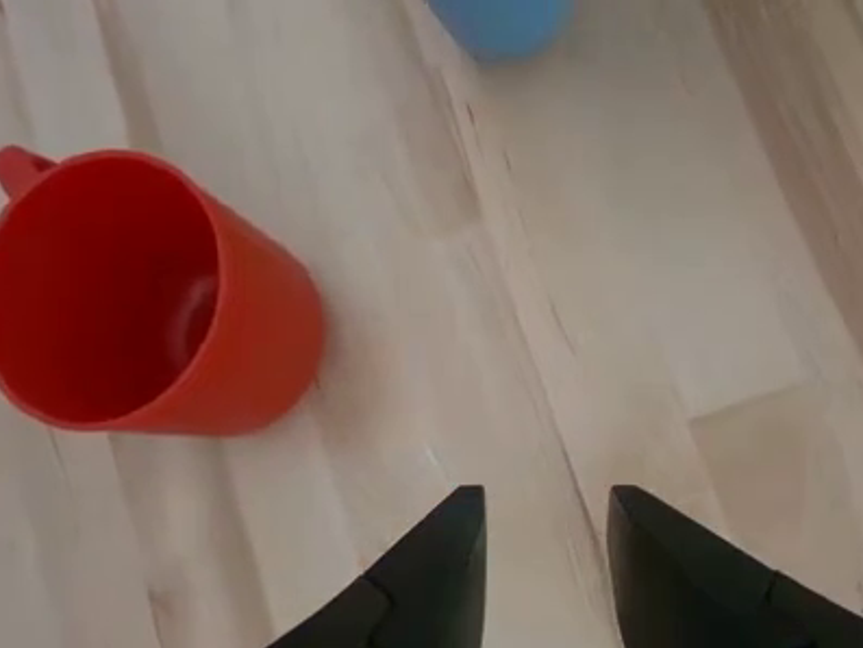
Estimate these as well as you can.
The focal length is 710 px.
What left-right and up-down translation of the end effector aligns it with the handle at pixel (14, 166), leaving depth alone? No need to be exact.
left 169 mm, up 44 mm
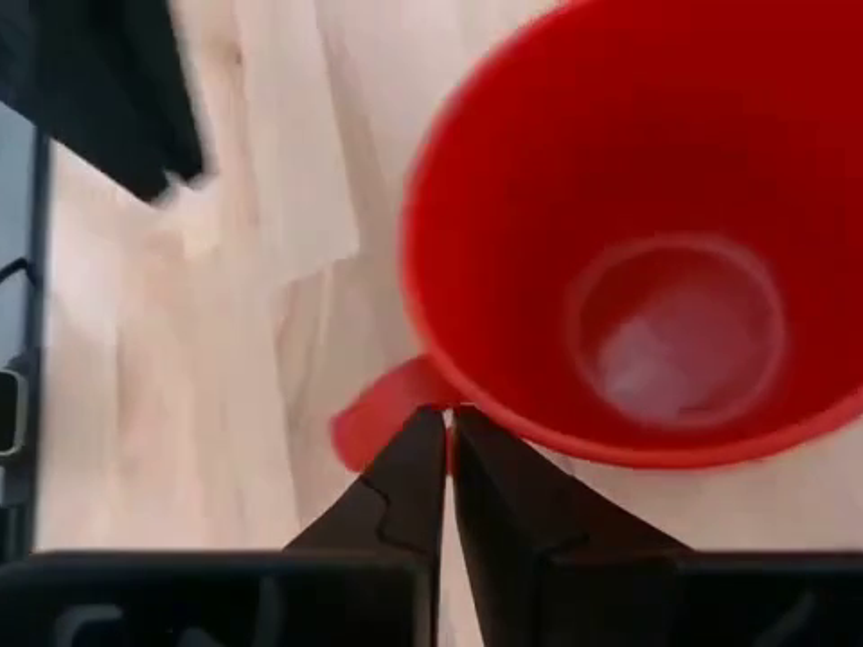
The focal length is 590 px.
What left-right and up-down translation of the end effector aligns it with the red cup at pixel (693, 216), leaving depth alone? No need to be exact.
right 63 mm, up 30 mm
